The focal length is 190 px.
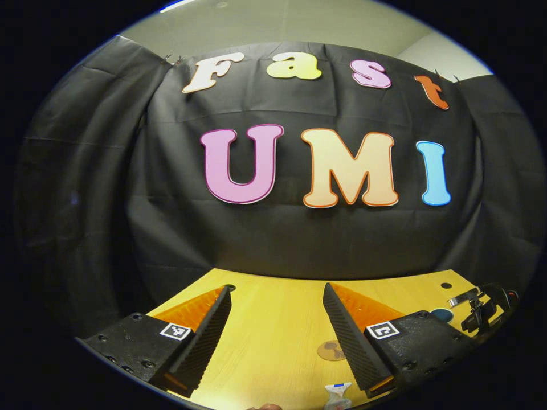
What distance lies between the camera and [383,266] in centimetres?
56.9

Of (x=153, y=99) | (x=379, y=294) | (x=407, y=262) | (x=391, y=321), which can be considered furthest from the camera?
(x=153, y=99)

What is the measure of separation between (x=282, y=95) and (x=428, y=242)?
2.770 feet

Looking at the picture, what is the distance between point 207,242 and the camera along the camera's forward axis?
2.121 ft

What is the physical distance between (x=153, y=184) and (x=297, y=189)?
567mm

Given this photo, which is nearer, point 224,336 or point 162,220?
point 224,336

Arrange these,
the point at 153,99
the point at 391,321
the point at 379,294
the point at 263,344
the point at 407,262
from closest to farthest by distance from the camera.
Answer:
the point at 391,321, the point at 263,344, the point at 379,294, the point at 407,262, the point at 153,99

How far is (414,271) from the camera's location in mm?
535

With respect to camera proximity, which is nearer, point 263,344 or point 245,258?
point 263,344

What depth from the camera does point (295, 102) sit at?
22.30 inches

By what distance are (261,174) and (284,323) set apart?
505mm

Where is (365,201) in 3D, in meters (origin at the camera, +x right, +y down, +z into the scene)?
(0.303, -0.013, 0.548)

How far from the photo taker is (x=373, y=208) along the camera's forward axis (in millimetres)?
548

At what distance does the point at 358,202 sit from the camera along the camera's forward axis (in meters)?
0.554

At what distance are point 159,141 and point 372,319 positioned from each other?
0.857 meters

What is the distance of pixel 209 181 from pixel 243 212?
17.4 cm

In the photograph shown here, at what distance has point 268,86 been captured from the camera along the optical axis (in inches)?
22.86

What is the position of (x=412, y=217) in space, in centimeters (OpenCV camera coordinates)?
(50.0, 5.0, 51.6)

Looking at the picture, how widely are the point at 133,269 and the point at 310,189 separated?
0.872 m

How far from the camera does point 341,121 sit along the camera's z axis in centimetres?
54.8

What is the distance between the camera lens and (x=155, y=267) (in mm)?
632

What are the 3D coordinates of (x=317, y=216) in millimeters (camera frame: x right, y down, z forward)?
(143, 41, 583)
